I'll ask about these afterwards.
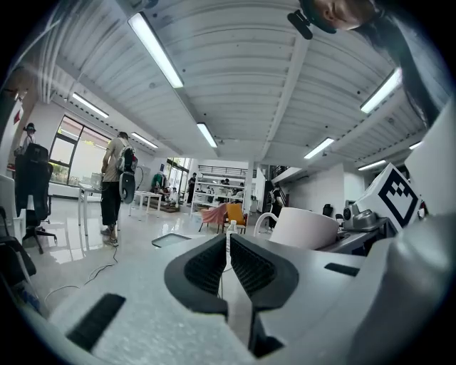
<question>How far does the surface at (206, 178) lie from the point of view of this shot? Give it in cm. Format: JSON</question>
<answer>{"value_cm": 430}</answer>
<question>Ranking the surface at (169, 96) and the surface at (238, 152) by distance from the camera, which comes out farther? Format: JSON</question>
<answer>{"value": "surface at (238, 152)"}</answer>
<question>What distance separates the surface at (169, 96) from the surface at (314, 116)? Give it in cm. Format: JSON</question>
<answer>{"value_cm": 308}</answer>
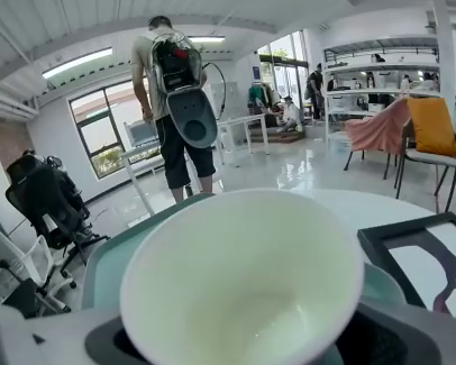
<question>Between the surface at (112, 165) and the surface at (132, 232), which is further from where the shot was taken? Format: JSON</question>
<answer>{"value": "surface at (112, 165)"}</answer>
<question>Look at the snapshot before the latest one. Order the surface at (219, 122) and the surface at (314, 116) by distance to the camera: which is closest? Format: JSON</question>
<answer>{"value": "surface at (314, 116)"}</answer>
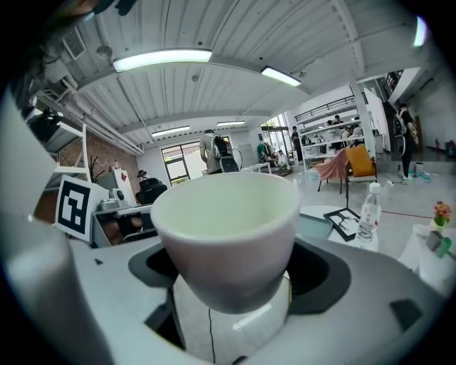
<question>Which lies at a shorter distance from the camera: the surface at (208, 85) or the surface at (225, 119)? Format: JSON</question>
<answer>{"value": "surface at (208, 85)"}</answer>
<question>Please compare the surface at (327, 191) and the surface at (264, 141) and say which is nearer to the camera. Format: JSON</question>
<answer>{"value": "surface at (327, 191)"}</answer>
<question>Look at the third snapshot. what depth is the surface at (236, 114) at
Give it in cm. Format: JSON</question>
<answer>{"value_cm": 337}</answer>
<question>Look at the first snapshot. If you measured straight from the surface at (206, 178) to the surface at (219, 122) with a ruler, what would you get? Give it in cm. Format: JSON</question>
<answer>{"value_cm": 232}</answer>
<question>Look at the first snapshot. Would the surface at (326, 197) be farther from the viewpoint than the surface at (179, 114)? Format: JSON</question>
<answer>{"value": true}</answer>
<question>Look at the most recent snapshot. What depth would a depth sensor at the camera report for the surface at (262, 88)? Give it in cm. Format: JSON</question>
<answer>{"value_cm": 231}</answer>
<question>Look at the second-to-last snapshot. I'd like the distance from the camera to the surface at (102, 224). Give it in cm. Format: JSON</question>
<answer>{"value_cm": 213}</answer>
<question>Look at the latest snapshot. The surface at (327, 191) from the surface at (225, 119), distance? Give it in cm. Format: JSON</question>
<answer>{"value_cm": 410}</answer>
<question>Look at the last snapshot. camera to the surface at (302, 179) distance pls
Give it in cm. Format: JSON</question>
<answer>{"value_cm": 306}</answer>
